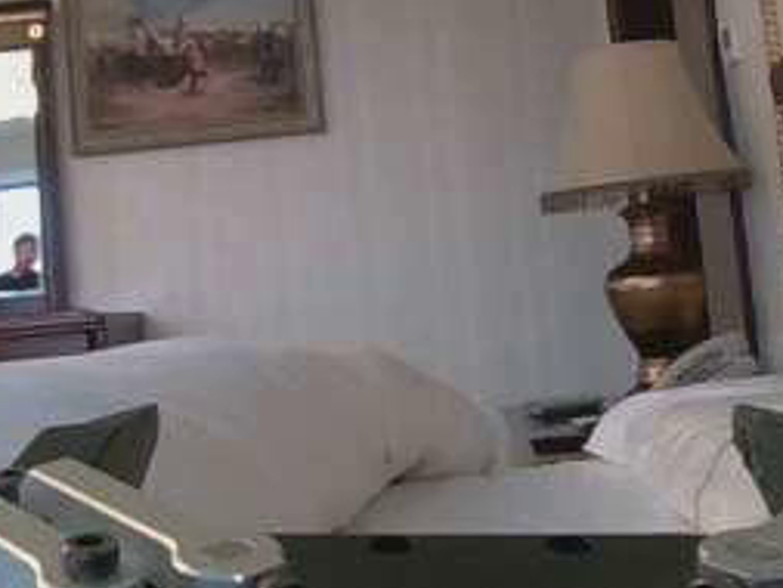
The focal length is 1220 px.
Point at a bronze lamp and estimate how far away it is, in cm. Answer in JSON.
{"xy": [642, 143], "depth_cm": 236.0}
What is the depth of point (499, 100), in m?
3.79
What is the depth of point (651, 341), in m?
2.44
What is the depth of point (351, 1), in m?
3.83
